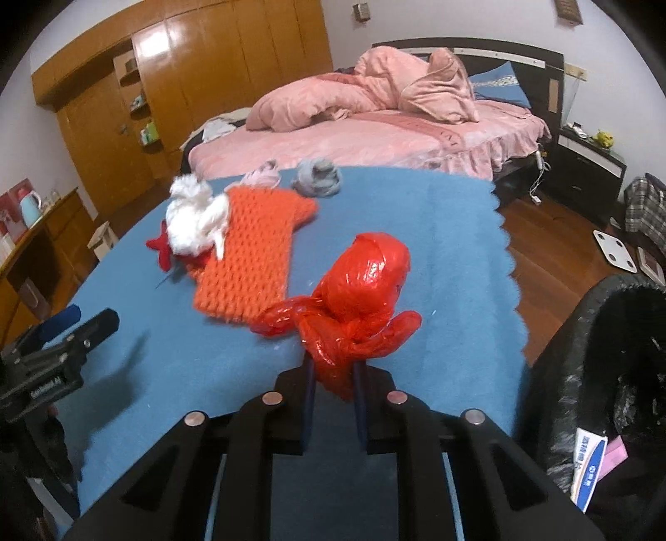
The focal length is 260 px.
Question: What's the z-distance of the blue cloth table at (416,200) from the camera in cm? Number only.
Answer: 26.3

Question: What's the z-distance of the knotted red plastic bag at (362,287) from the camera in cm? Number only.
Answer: 10.4

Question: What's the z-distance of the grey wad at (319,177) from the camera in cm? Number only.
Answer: 27.9

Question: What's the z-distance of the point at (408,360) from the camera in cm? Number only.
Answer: 14.3

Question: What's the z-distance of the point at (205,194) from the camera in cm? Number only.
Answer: 17.6

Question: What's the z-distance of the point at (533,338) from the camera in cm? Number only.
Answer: 60.9

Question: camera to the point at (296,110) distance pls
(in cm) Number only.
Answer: 75.3

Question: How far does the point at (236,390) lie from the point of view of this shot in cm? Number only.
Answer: 14.3

